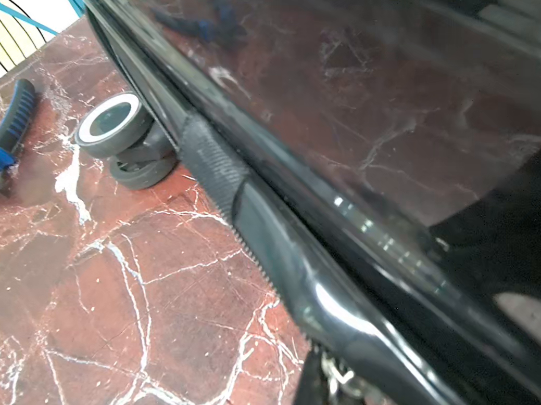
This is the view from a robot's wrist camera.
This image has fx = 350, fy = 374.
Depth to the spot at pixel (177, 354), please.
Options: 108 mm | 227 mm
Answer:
227 mm
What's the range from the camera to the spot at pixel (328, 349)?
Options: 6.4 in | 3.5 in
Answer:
3.5 in
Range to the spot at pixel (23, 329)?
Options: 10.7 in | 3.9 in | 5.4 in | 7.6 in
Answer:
10.7 in
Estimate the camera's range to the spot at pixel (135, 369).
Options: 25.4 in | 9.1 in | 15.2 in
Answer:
9.1 in
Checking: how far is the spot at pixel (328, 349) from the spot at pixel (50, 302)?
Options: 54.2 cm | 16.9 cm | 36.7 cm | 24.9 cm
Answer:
24.9 cm
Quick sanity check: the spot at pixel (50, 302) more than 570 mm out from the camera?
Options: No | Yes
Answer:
No
